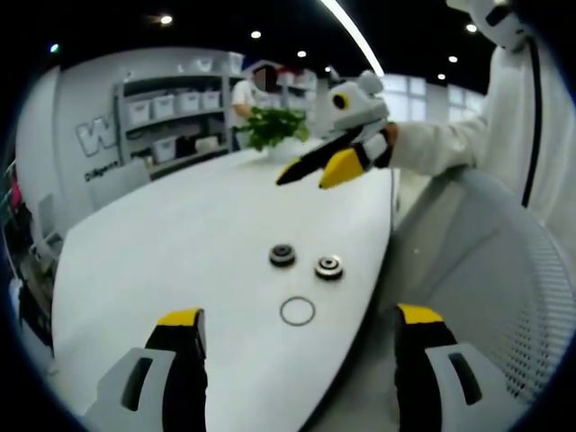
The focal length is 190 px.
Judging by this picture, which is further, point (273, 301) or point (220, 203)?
point (220, 203)

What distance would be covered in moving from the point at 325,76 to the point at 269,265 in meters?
5.73

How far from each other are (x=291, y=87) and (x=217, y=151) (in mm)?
2144

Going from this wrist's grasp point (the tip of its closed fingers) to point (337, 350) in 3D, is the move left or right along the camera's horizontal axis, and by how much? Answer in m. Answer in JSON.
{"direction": "right", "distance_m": 0.042}

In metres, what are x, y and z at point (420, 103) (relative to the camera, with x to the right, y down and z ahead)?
(3.261, -3.082, 3.469)

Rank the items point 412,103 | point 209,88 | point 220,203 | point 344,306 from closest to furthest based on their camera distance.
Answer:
1. point 344,306
2. point 220,203
3. point 209,88
4. point 412,103

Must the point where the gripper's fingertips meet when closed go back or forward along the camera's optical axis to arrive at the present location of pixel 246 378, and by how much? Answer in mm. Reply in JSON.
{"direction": "forward", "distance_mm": 29}

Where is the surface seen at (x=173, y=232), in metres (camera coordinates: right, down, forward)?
(-0.298, 0.028, 0.397)

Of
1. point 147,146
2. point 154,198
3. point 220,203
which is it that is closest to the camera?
point 220,203

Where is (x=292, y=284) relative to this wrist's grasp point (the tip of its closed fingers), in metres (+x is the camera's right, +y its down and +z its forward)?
(-0.007, 0.033, 0.149)

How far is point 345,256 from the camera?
31.4 cm

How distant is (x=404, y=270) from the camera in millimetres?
256

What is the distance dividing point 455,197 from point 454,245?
0.09m

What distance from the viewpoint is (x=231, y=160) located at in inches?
43.86

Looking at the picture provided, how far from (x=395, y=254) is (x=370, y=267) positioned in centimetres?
6.9

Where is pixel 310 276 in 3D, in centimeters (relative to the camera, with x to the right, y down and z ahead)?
(2.2, 8.3, 27.8)

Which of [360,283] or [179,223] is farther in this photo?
[179,223]

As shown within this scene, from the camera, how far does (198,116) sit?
7.563ft

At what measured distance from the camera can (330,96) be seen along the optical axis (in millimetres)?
223

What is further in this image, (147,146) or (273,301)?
(147,146)

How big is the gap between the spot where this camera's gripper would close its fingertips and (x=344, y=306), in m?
0.14

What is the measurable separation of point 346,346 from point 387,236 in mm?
246

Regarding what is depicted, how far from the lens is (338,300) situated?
23.6 centimetres

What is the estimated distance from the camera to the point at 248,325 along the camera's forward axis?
206mm

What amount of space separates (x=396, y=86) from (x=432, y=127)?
541.8cm

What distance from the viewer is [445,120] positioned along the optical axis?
3.25 metres

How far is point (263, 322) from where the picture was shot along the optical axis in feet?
0.69
